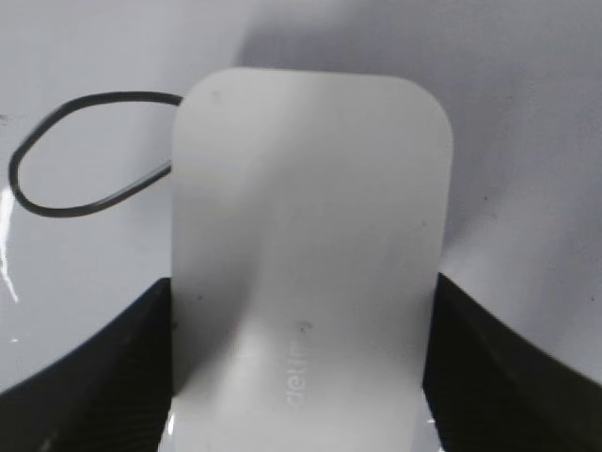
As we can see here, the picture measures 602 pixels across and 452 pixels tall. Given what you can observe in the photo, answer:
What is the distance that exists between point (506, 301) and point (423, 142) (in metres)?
0.08

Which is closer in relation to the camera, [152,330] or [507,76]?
[152,330]

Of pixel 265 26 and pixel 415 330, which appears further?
pixel 265 26

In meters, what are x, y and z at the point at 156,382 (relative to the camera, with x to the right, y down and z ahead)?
(-0.030, 0.036, 0.096)

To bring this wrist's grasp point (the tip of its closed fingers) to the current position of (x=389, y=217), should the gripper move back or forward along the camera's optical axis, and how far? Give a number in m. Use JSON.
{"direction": "back", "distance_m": 0.020}

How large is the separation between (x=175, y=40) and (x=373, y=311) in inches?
3.98

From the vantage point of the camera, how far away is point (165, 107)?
0.15 m

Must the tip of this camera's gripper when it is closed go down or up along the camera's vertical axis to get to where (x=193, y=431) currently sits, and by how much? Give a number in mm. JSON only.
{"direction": "down", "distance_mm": 27}

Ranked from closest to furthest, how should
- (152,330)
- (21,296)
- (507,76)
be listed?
(152,330), (507,76), (21,296)

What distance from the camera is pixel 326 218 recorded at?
10.1cm

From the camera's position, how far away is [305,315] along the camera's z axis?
10.4 cm

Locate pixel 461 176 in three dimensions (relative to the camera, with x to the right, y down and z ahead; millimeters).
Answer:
(49, -10, 144)

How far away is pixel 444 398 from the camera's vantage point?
0.328 ft

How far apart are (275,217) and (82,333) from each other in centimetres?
10.7

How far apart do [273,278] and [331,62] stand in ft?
0.24

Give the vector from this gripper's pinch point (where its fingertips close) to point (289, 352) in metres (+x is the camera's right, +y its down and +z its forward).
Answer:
(-0.002, 0.007, -0.016)

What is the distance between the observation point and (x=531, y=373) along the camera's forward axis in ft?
0.25

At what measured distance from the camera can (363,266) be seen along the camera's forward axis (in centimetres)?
10.2

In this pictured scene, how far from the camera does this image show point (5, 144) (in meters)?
0.15

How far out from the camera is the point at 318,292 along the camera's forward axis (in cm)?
10.3

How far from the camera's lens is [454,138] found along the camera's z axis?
14.2 centimetres

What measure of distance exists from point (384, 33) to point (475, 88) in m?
0.03

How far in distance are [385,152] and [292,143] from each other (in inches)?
0.79

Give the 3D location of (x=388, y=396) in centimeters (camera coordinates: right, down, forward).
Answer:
(2.0, 4.3, 10.7)

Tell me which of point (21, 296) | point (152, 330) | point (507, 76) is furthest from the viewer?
point (21, 296)

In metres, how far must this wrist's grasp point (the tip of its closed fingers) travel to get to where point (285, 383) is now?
0.02

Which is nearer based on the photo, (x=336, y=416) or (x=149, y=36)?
(x=336, y=416)
